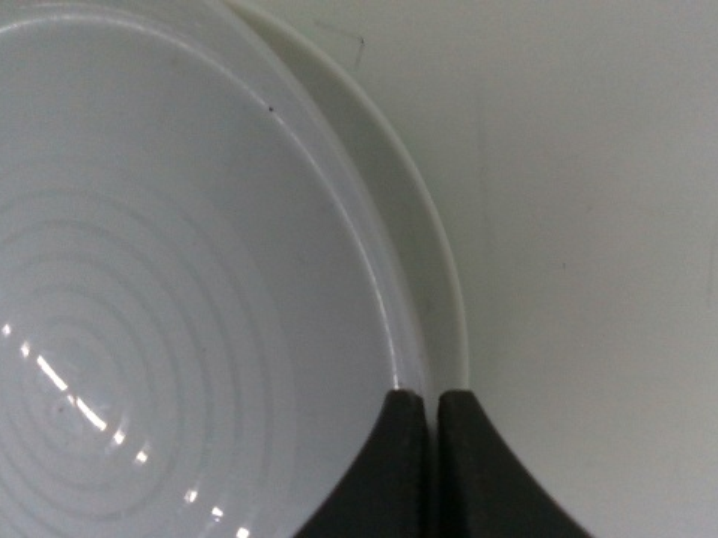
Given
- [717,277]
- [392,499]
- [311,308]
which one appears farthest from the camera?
[717,277]

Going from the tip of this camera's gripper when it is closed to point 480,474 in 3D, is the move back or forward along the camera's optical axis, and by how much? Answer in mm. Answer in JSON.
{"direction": "back", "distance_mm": 31}

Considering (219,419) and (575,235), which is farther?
(575,235)

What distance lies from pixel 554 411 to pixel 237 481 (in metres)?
0.087

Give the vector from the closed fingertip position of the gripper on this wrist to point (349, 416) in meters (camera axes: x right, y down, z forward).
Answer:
(-0.014, 0.000, 0.027)

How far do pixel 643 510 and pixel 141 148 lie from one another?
0.157 m

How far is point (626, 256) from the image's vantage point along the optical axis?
0.567 feet

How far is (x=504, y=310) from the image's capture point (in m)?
0.185

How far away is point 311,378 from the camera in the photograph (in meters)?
0.146

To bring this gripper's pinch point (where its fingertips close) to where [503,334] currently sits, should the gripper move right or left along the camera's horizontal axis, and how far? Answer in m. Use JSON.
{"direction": "right", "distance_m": 0.028}

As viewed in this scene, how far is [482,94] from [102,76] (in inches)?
3.65

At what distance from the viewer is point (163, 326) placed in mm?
155

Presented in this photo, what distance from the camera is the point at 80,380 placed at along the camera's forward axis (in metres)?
0.162

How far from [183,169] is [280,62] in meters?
0.062

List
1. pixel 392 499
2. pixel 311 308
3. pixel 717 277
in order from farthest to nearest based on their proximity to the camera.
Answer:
1. pixel 717 277
2. pixel 311 308
3. pixel 392 499

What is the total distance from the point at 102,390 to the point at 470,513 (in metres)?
0.109

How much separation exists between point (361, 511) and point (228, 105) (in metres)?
0.096

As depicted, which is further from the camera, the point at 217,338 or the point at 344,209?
the point at 344,209

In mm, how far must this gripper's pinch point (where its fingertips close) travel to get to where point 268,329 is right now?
47

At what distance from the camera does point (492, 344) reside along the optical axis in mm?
187

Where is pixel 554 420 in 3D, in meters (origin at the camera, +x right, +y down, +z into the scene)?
(0.054, 0.042, 0.185)

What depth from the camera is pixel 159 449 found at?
0.159 metres

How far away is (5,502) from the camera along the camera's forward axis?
0.171 meters

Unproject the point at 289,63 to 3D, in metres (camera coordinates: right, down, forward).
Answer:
(-0.020, -0.059, 0.195)

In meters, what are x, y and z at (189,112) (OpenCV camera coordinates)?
(-0.036, -0.034, 0.148)

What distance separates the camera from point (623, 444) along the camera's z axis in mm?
180

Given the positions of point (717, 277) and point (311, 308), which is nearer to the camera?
point (311, 308)
